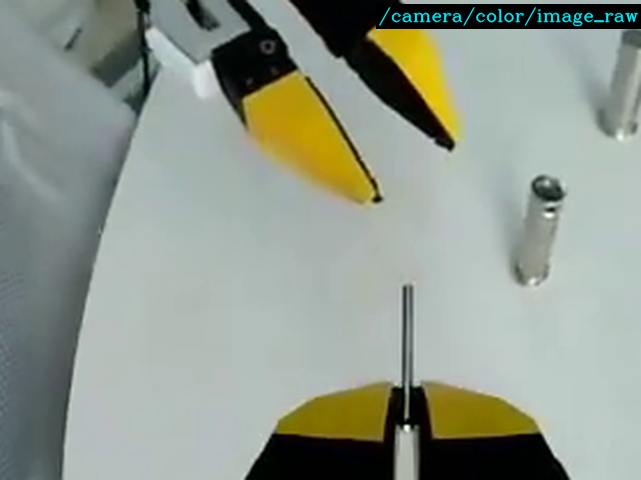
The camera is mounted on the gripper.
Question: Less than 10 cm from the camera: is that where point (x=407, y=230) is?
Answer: no

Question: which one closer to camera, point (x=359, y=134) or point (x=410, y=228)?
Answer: point (x=410, y=228)

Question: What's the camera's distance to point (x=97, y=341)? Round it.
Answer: approximately 24 cm

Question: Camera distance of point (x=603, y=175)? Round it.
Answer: approximately 23 cm

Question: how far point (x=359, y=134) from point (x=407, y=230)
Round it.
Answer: approximately 8 cm

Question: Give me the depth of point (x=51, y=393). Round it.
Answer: approximately 25 cm

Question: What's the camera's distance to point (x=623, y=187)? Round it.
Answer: approximately 22 cm

